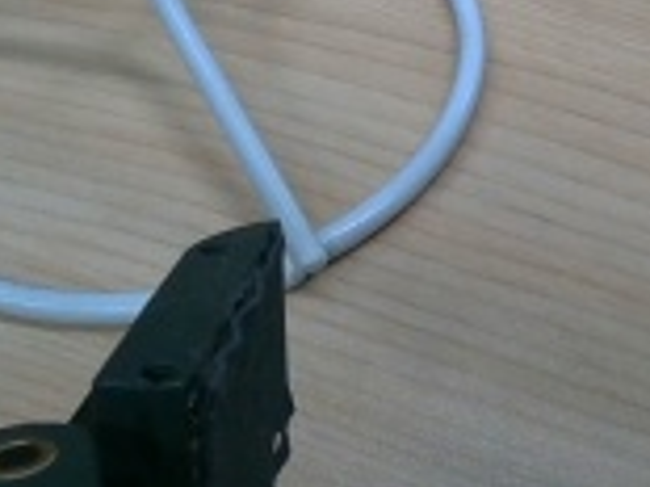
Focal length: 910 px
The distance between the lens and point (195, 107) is 191 mm.
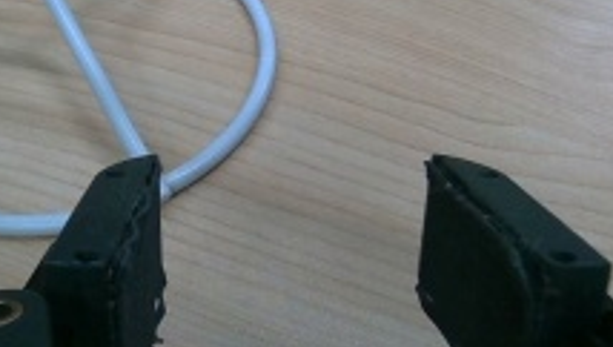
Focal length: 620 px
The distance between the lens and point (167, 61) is 195 mm.
